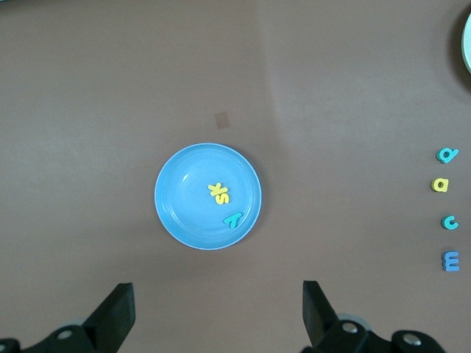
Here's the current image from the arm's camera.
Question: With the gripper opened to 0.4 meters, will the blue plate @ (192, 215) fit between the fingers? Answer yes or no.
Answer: yes

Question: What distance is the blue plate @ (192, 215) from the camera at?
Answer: 54.8 centimeters

